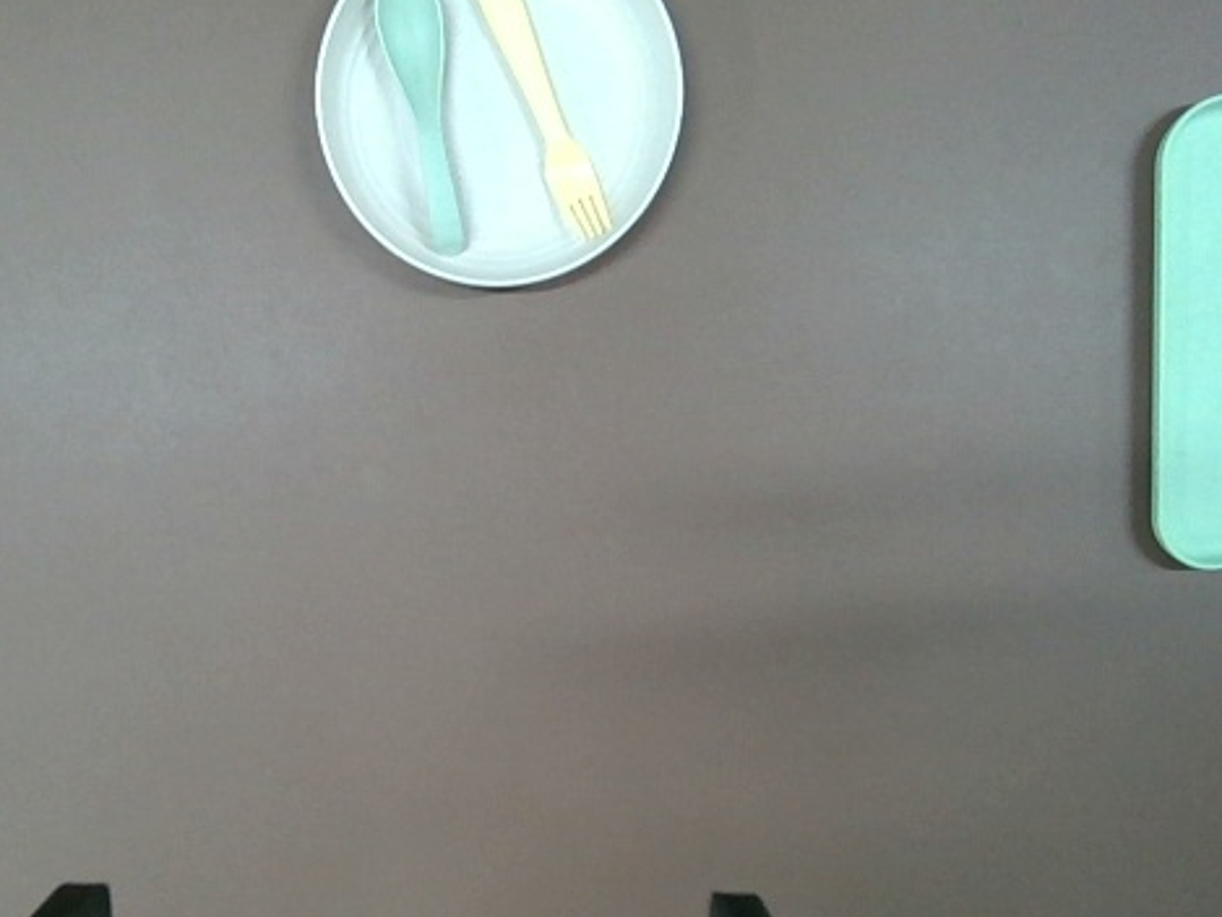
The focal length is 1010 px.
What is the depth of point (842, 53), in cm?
55.7
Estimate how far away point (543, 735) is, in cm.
61.9
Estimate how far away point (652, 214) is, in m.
0.573
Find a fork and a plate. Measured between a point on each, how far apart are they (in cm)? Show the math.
Fork: at (574, 181), depth ~ 56.4 cm
Plate: at (597, 9), depth ~ 55.5 cm
Difference in the image plane ~ 9.3 cm
Depth difference = 56.4 - 55.5 = 0.9 cm
Straight-line distance = sqrt(difference in the image plane**2 + depth difference**2) = sqrt(9.3**2 + 0.9**2) = 9.3 cm
